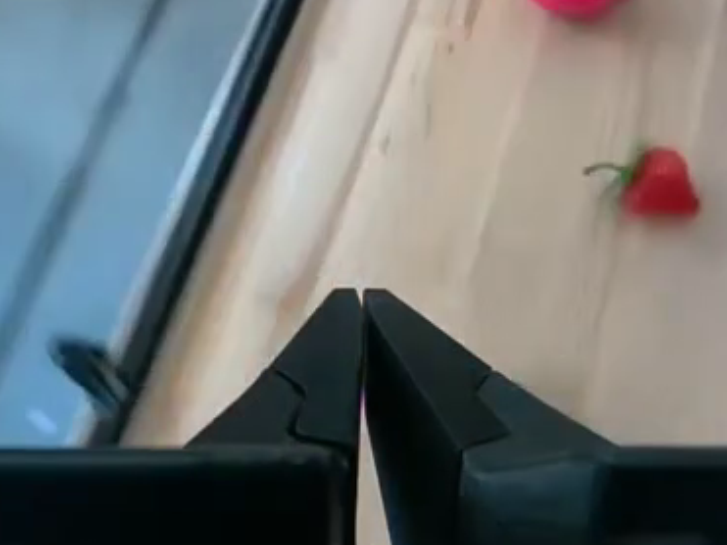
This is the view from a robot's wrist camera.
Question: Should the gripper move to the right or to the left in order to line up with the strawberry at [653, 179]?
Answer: right

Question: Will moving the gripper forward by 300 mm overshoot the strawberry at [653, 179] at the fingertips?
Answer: yes

